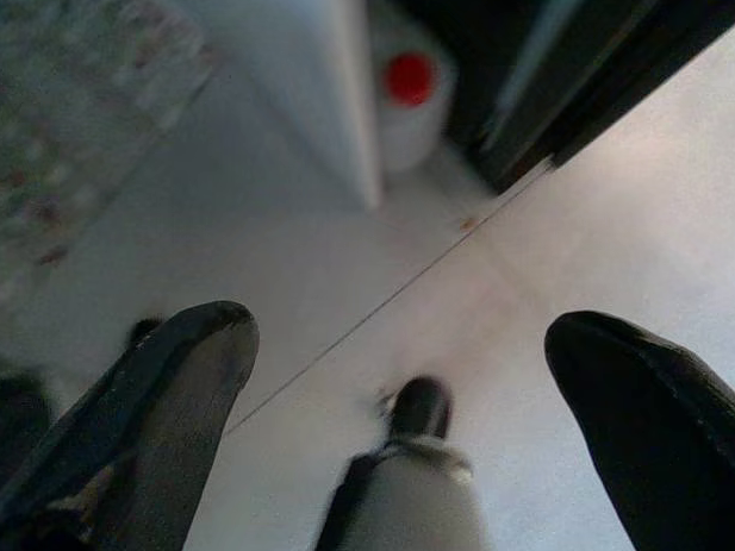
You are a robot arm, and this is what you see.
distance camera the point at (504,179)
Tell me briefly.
Around 0.558 meters.

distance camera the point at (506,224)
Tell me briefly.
Around 0.603 meters.

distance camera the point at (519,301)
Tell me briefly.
Around 0.597 meters.

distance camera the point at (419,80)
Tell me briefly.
Around 0.390 meters.

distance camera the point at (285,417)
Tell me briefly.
Around 0.620 meters.

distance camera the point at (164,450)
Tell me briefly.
Around 0.067 meters.

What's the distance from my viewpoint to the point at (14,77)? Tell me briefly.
0.707 meters from the camera.

